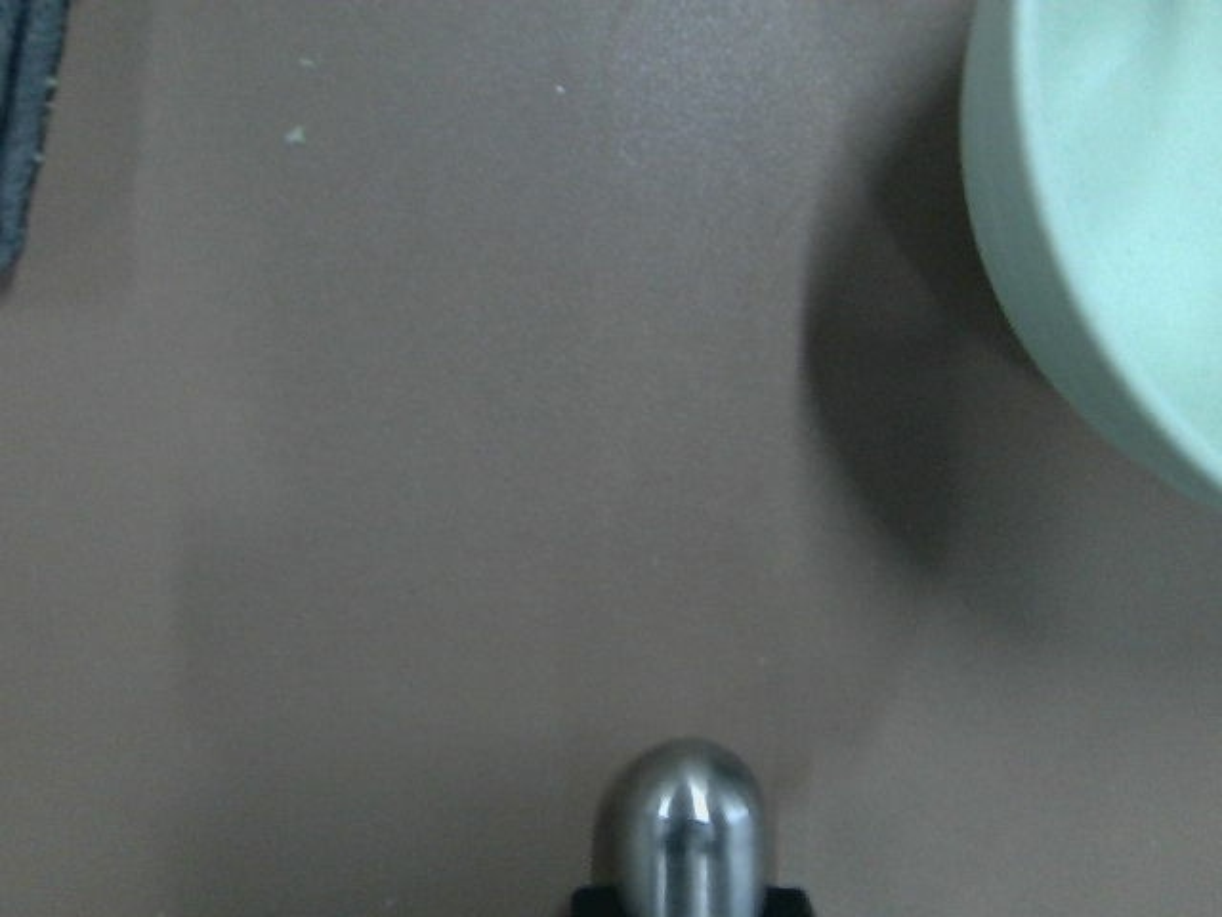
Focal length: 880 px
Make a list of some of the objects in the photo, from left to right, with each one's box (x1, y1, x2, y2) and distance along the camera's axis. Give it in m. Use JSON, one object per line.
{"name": "dark blue cloth", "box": [0, 0, 69, 271], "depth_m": 0.147}
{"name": "light green bowl", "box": [962, 0, 1222, 506], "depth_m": 0.158}

